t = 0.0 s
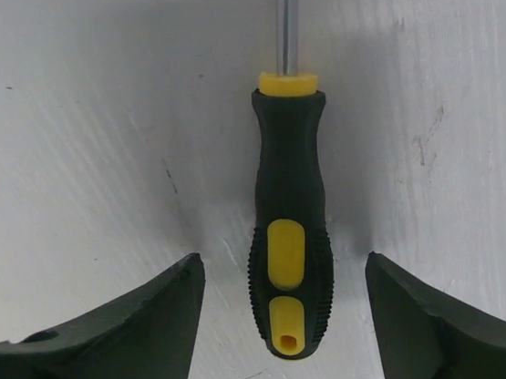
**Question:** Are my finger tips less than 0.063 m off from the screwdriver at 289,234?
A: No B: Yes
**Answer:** B

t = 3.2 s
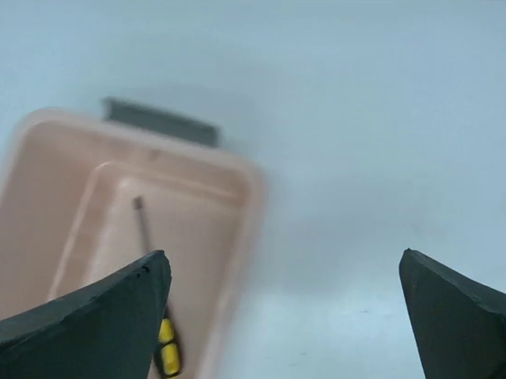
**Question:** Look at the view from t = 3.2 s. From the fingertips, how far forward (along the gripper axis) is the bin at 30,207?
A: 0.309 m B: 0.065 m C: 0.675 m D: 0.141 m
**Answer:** D

